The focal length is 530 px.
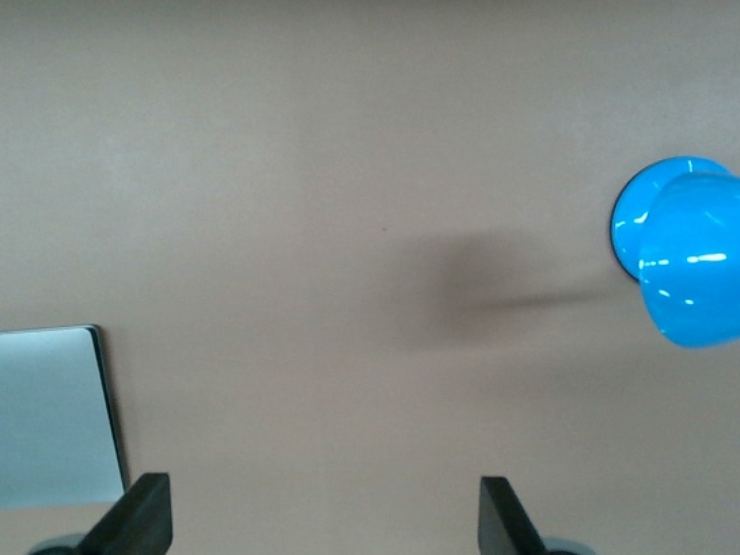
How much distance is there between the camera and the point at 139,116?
55.5 cm

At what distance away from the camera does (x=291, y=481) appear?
604 mm

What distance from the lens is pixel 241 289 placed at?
0.577 metres

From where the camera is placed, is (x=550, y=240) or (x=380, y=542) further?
(x=380, y=542)

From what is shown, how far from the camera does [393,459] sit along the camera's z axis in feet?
1.968

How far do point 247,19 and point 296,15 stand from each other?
5.0 centimetres

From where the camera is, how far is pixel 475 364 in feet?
1.920

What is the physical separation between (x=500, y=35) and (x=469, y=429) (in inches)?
16.67

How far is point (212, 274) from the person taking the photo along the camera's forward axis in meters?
0.575

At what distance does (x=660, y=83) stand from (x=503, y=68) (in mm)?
163

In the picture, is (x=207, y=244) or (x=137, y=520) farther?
(x=207, y=244)

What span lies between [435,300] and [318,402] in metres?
0.175

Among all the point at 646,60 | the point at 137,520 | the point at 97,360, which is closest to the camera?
the point at 137,520

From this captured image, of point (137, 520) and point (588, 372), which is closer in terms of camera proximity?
point (137, 520)

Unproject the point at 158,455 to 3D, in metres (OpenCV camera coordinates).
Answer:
(-0.247, 0.208, 0.601)

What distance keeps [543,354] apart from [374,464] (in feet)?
0.756

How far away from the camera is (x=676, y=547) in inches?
23.99

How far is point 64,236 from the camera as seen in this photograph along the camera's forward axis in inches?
22.50

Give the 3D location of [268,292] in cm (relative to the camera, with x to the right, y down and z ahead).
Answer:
(-11.2, 1.7, 57.7)

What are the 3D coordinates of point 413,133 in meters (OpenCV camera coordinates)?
(0.045, -0.150, 0.555)

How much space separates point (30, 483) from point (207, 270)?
1.091ft

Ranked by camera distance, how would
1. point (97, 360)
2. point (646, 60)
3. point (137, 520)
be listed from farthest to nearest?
point (97, 360) → point (646, 60) → point (137, 520)

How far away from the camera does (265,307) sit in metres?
0.579
